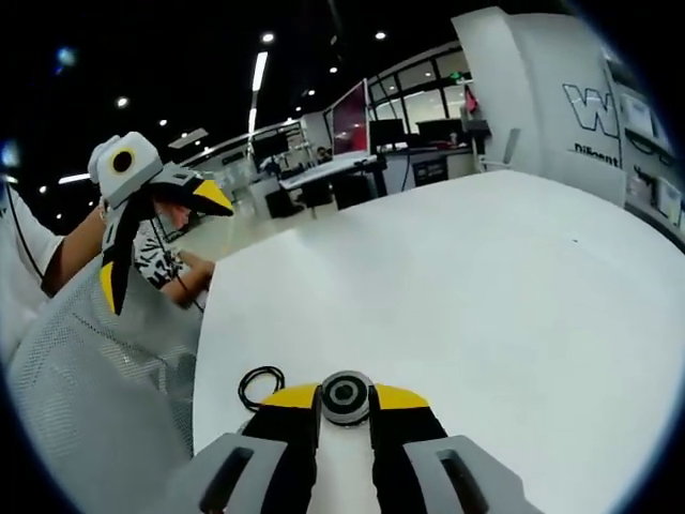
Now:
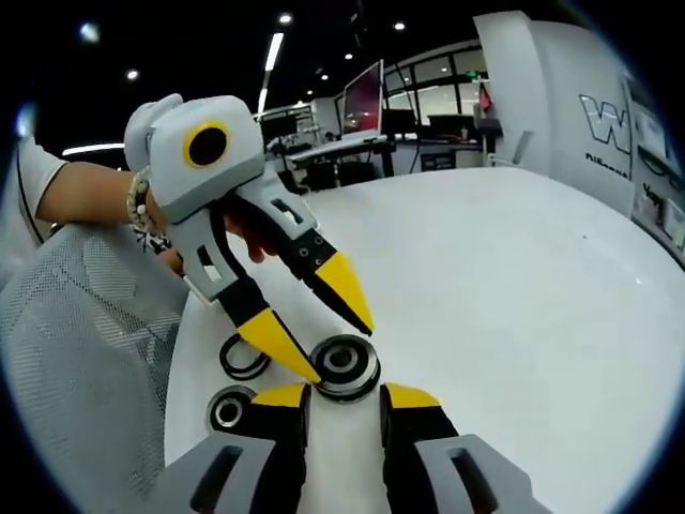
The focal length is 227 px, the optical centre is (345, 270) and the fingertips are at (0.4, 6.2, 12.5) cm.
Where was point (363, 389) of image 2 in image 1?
[363, 417]
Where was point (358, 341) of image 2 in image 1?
[357, 376]
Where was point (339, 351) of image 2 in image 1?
[342, 386]
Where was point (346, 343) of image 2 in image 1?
[347, 378]
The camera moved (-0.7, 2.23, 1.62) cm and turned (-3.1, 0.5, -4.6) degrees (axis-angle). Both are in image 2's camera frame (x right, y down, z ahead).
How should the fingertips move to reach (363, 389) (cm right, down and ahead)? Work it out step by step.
Same point in image 1: (363, 417)
Lens distortion: too large to triangulate
Depth by eye ≈ 11.6 cm
Right of the camera ≈ 1.0 cm
Down from the camera ≈ 6.8 cm
Offset = (right, down, depth) - fingertips = (1.0, 6.8, 11.6) - (0.4, 6.2, 12.5) = (0.6, 0.6, -0.9) cm
Between the fingers? yes
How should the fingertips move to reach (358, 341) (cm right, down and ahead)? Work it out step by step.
Same point in image 1: (357, 376)
Lens distortion: too large to triangulate
Depth by eye ≈ 13.5 cm
Right of the camera = (x - centre x) · depth / focal length = (358 - 345) · 13.5 / 227 = 0.8 cm
Down from the camera = (y - centre y) · depth / focal length = (341 - 270) · 13.5 / 227 = 4.2 cm
Offset = (right, down, depth) - fingertips = (0.8, 4.2, 13.5) - (0.4, 6.2, 12.5) = (0.4, -2.0, 1.0) cm
Between the fingers? no
